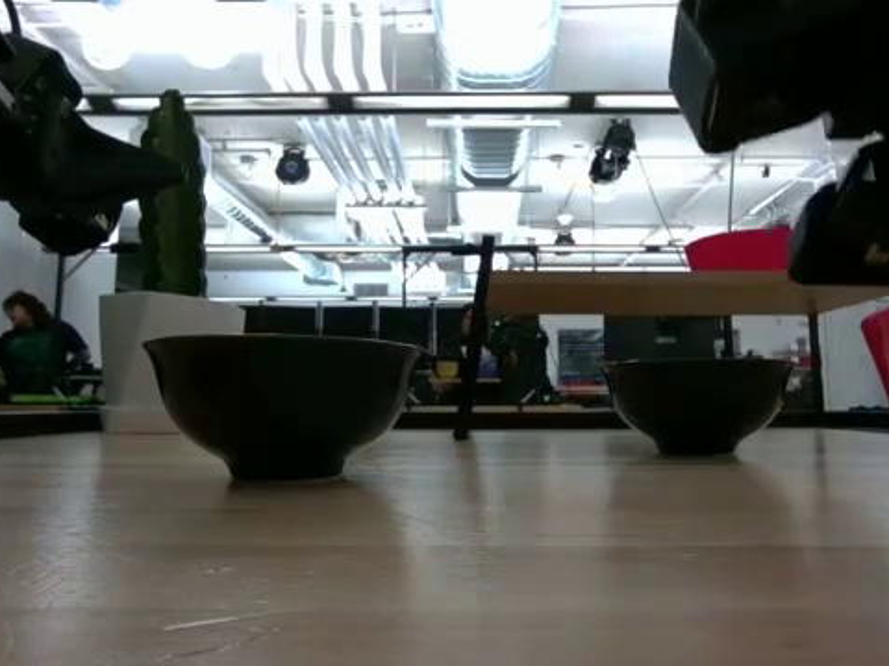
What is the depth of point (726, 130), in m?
0.203
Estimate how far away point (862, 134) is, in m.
0.205
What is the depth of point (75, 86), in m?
0.432
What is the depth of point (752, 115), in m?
0.200
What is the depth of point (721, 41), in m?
0.172
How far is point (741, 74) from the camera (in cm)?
18.3
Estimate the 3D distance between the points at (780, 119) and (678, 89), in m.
0.035
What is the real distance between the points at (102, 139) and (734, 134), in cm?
38.1
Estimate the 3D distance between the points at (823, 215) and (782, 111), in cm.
4.7
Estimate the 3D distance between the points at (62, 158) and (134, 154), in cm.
4.1
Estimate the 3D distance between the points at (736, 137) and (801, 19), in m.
0.043
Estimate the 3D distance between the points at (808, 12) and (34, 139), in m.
0.409
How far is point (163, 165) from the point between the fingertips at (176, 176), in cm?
1.0
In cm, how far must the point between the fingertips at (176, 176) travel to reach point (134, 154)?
2.8
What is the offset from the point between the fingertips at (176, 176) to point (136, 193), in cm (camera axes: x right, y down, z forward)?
-2.5, 1.3, -0.5
